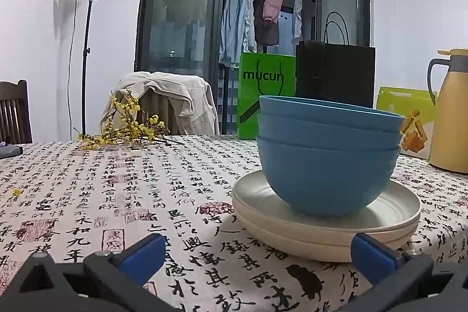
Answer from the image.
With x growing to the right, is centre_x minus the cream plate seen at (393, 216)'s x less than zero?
yes
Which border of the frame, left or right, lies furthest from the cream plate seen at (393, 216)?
left
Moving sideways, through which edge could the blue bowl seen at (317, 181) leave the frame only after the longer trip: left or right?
left
